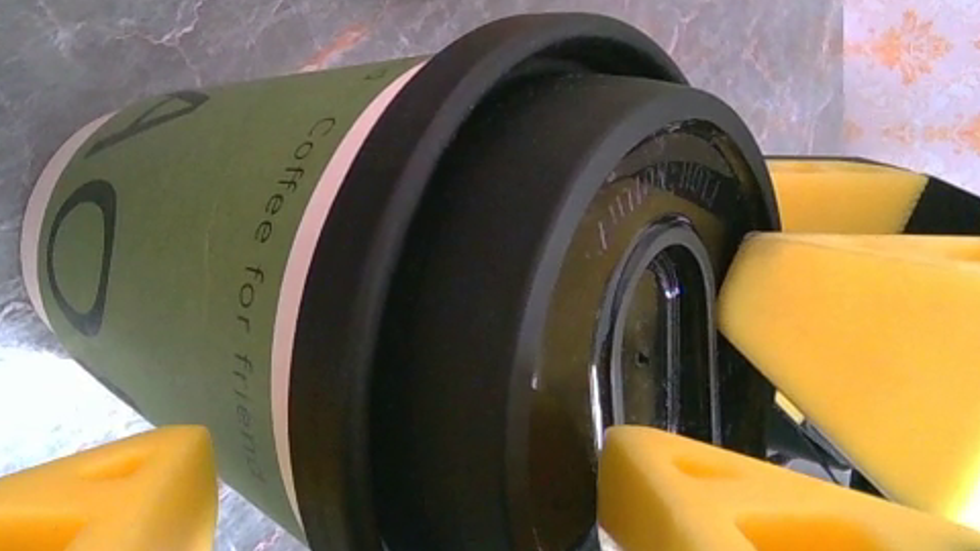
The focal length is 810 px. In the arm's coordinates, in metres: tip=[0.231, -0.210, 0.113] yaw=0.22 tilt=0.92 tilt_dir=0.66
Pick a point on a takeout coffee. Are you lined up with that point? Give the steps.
Takeout coffee: at (219, 266)
Where the gripper would land if it went straight down: (402, 462)
Gap right in the picture ≈ -0.008 m
Gap up in the picture ≈ 0.021 m
Picture right, in the arm's axes = (cos(yaw), sin(yaw)) = (cos(0.22), sin(0.22)) = (0.976, 0.218)
Picture up, in the arm's axes = (-sin(yaw), cos(yaw)) = (-0.218, 0.976)
Move = gap right × picture right + gap up × picture up = -0.008 × (0.976, 0.218) + 0.021 × (-0.218, 0.976) = (-0.012, 0.019) m
New position = tip + move = (0.231, -0.210) + (-0.012, 0.019) = (0.219, -0.191) m
Length of the move = √((-0.012)² + 0.019²) = 0.022 m
Lined up (within 0.02 m)? 0.022 ≥ 0.02, so no
